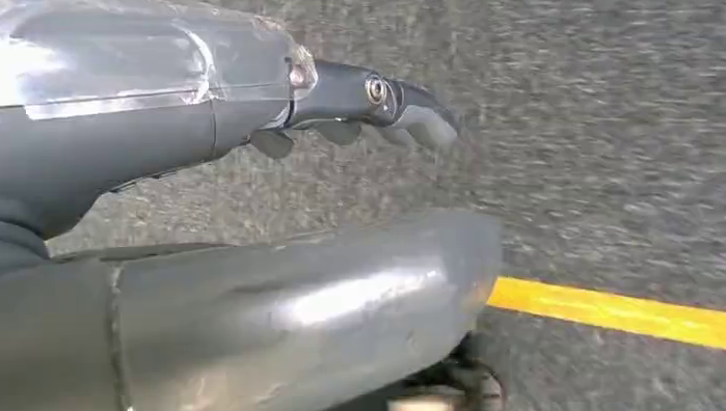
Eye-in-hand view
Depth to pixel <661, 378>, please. It's 459mm away.
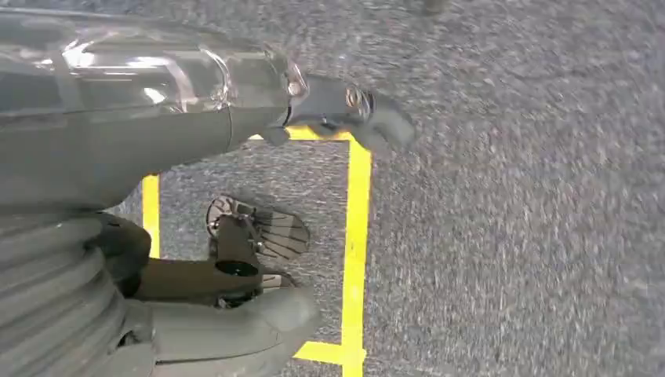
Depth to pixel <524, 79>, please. It's 539mm away.
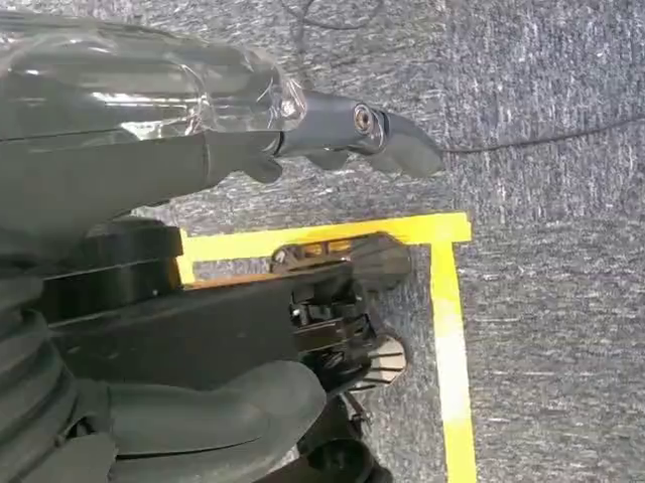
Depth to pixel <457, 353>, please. It's 551mm away.
